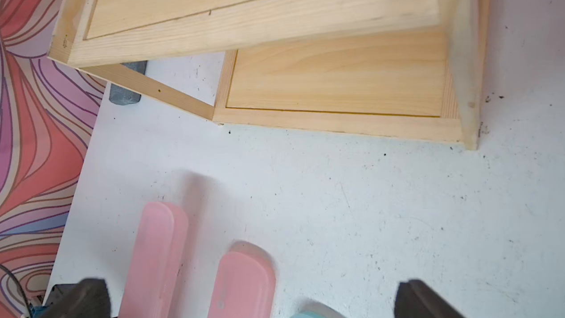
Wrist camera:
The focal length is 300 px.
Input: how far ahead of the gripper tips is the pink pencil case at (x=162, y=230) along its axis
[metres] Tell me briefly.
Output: 0.234 m from the fingertips.
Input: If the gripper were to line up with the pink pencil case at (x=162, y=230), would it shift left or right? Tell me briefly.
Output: Looks like left.
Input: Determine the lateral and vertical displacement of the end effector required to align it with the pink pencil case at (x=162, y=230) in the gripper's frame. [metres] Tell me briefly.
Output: Go 0.127 m to the left and 0.203 m down.
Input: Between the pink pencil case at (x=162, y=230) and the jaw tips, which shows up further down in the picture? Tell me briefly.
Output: In the picture, the jaw tips appear further down.
